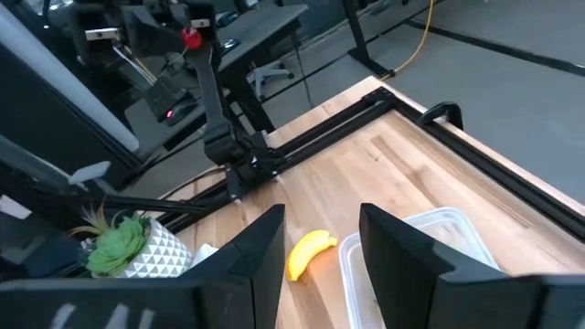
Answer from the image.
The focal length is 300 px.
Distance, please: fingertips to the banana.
392 mm

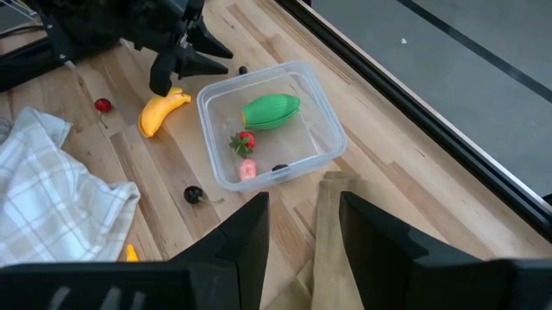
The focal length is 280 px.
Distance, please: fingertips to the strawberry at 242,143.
297 mm

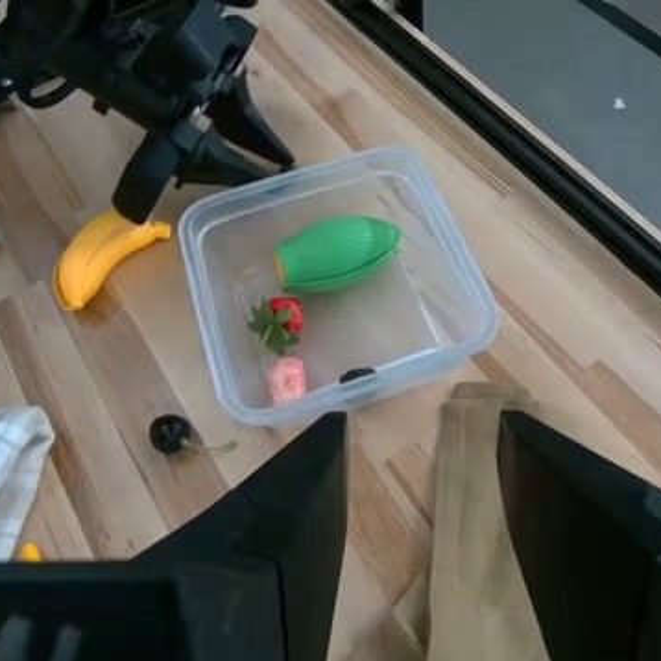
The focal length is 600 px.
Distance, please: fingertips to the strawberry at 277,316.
297 mm

